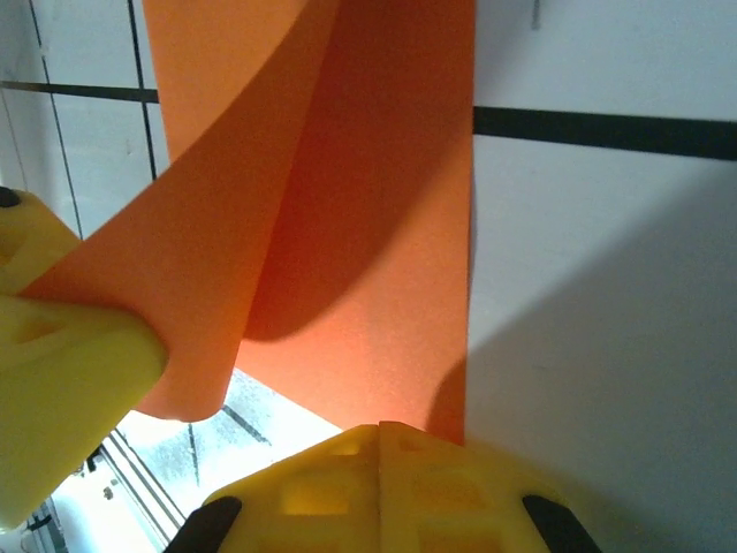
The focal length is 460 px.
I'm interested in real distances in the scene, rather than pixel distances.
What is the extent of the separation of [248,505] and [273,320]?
0.06 m

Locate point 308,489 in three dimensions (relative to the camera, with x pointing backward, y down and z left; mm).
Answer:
(-71, 33, 9)

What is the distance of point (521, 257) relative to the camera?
67 mm

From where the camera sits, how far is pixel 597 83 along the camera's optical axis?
0.06 metres

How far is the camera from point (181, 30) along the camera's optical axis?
0.11 metres

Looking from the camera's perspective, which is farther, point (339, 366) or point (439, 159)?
point (339, 366)

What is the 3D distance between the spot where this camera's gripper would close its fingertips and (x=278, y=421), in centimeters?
5.0

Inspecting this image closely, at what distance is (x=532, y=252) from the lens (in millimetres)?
66

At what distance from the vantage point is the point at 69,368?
69 millimetres

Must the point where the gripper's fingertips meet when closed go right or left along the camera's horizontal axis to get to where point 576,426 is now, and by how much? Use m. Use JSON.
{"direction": "right", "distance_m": 0.029}

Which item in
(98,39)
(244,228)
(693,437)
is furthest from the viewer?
(98,39)

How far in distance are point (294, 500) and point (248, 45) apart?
9.0cm

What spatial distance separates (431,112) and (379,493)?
0.06m

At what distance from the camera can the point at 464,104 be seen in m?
0.07

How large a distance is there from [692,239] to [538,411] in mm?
34

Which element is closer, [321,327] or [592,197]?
[592,197]

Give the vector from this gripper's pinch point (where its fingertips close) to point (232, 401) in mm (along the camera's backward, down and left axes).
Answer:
(-59, 6, 48)

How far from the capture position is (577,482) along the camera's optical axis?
7.1 centimetres

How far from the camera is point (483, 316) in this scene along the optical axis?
7.5cm

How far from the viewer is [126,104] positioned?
0.15 m

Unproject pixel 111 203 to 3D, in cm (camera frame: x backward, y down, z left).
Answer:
(-18.5, -3.2, 10.5)

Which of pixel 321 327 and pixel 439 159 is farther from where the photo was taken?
pixel 321 327

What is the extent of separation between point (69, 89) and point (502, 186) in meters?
0.20

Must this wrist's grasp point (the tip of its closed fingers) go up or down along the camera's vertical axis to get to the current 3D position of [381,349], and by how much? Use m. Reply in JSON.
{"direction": "up", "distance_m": 0.020}

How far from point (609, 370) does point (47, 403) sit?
8.3 cm

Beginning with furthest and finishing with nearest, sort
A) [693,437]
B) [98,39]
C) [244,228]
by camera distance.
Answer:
[98,39], [244,228], [693,437]

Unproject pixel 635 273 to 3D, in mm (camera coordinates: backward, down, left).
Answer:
(-57, -1, -34)
